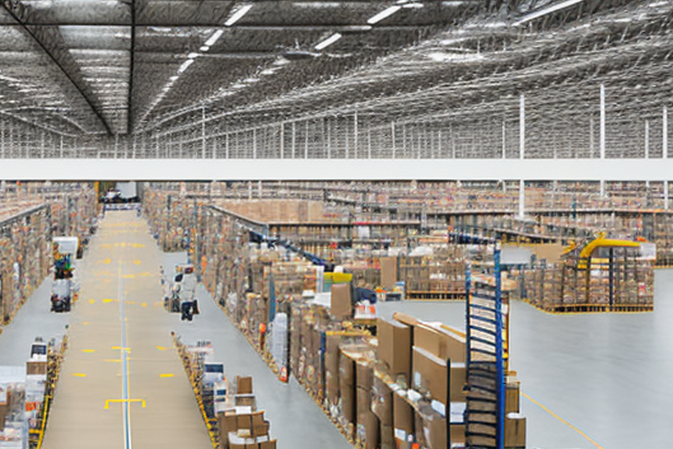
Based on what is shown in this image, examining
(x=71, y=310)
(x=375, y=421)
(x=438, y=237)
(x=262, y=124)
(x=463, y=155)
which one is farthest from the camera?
(x=463, y=155)

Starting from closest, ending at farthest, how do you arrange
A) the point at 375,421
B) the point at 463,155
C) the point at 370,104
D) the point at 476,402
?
the point at 476,402 < the point at 375,421 < the point at 370,104 < the point at 463,155

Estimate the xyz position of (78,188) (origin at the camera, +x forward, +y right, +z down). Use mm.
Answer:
(43025, -13651, -1883)

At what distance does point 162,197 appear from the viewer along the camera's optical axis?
36.9 m

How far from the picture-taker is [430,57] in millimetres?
19640

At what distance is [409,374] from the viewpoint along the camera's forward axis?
7.43m

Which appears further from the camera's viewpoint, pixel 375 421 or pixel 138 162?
pixel 138 162

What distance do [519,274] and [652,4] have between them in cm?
755

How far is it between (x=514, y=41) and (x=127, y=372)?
10.9 meters

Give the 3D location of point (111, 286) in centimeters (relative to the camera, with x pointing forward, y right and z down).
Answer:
(2106, -582, 161)

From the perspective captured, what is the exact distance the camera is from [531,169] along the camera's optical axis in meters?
21.7

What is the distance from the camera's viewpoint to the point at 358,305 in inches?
405

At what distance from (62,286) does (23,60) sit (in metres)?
6.94

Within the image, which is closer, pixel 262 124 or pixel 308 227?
pixel 308 227

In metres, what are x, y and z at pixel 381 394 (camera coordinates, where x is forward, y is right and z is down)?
(7.67, 0.41, 1.59)

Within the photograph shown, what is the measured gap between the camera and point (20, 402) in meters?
8.03

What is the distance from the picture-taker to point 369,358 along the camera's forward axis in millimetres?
8564

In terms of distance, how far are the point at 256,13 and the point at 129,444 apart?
10670 millimetres

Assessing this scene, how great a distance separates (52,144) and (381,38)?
39.2 metres

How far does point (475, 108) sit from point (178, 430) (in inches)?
1111

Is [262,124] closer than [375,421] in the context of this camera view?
No

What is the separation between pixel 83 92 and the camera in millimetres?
27133

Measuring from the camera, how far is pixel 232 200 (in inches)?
1037
